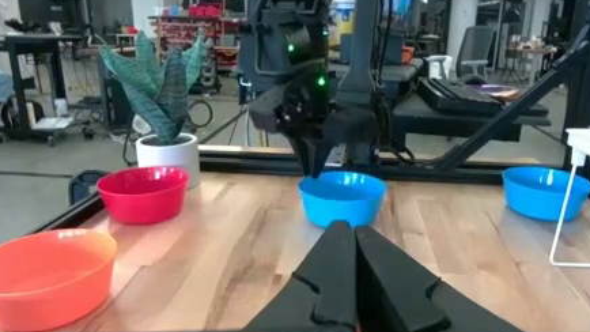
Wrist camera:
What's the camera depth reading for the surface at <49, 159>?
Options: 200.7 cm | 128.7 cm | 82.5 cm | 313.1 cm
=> 313.1 cm
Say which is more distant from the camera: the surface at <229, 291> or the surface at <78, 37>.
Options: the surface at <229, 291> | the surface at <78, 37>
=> the surface at <78, 37>
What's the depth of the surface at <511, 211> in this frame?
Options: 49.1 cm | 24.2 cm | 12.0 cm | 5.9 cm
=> 49.1 cm
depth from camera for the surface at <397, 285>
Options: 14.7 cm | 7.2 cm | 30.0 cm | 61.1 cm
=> 7.2 cm
